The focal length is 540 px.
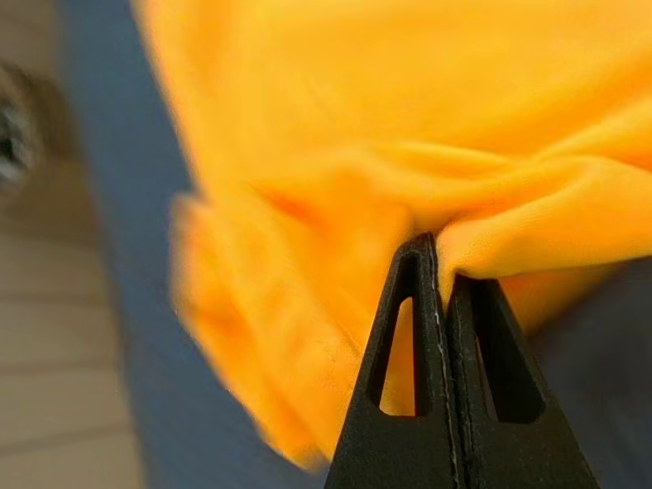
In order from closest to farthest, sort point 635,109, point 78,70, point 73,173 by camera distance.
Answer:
point 635,109 < point 78,70 < point 73,173

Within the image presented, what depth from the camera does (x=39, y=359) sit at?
3.004 feet

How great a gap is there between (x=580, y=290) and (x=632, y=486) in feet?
0.176

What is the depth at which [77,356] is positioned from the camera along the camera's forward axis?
0.970 m

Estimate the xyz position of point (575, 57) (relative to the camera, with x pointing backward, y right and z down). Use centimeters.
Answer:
(-13.6, 6.5, -4.9)

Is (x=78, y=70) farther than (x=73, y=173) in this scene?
No

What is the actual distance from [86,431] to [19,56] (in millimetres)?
729

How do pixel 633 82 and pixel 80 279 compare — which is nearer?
pixel 633 82

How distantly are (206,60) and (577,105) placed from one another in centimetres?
13.9

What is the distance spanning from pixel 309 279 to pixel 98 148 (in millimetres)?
140

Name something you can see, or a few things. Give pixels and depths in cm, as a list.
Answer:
- yellow fabric [521,90]: 14.2 cm

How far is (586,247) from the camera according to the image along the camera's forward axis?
11.6 cm

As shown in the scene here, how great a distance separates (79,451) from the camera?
0.908 metres

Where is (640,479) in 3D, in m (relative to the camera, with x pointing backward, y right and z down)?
(-0.130, 0.082, 0.062)

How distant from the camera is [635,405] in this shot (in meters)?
0.131

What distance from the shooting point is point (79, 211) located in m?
0.883

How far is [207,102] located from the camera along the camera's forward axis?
20.8cm

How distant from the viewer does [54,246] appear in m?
1.019
